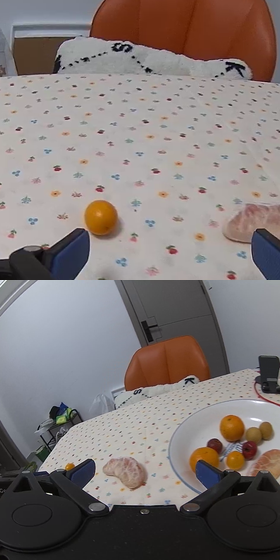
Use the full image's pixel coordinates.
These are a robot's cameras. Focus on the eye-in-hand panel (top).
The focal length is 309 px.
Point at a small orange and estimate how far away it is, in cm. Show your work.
Pixel: (100, 218)
Opposite edges: (101, 199), (101, 237)
Apparent size = 237 - 199 = 38 px
Real size: about 2.6 cm
Depth = focal length * real size / apparent size = 309 * 2.6 / 38 = 21.1 cm
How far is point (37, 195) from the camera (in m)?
0.23
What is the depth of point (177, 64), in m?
0.71
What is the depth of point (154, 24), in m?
0.77
